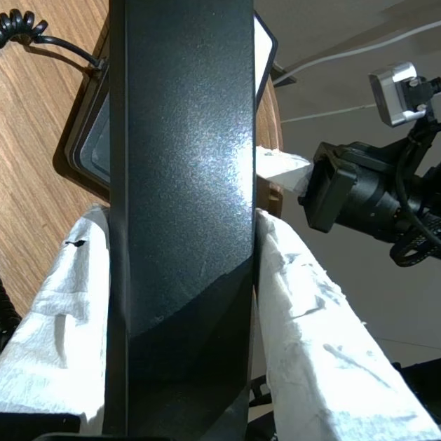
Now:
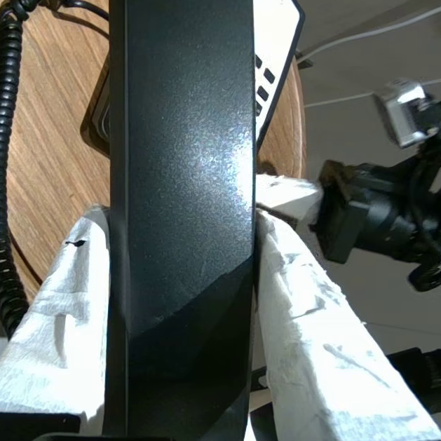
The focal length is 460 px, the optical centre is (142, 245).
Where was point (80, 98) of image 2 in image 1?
[53, 129]
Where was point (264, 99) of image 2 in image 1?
hidden
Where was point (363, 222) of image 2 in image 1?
moved
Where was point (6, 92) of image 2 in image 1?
out of view
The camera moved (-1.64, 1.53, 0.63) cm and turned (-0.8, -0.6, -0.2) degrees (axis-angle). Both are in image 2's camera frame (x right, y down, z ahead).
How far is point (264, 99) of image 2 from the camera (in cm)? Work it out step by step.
In image 1: hidden, so can't triangulate
Depth by eye: about 39.6 cm
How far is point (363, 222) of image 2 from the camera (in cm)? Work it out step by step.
In image 1: it moved, so can't triangulate
Depth by eye: about 33.5 cm
